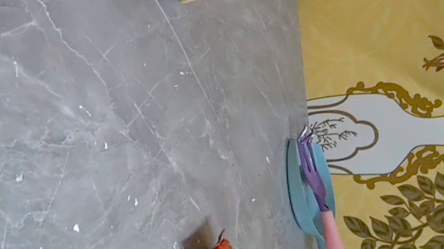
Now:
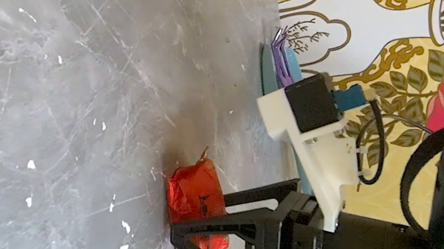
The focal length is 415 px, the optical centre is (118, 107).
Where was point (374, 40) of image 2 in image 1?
[401, 144]
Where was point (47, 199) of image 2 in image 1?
out of view
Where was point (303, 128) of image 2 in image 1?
moved
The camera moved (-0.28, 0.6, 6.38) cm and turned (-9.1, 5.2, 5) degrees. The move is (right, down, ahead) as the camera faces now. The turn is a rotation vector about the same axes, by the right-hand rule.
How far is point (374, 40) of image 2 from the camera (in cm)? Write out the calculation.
Match in image 1: (401, 144)
Lens distortion: small
Without the rotation = (401, 144) rotated by (9.1, -5.2, -5) degrees = (349, 56)
Shift in x = 349 − 374 = -25 px
Pixels from centre = 349 − 118 = 231 px
Depth = (focal length × move right − pixels from centre × move ahead) ÷ shift = (415 × (-0.28) − 231 × 6.38) ÷ (-25) = (-116.2 − 1473.78) ÷ (-25) = -1589.98 ÷ (-25) = 63.6 cm
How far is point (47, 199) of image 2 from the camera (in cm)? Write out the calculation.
Match in image 1: out of view, so can't triangulate
Depth ≈ 22.6 cm
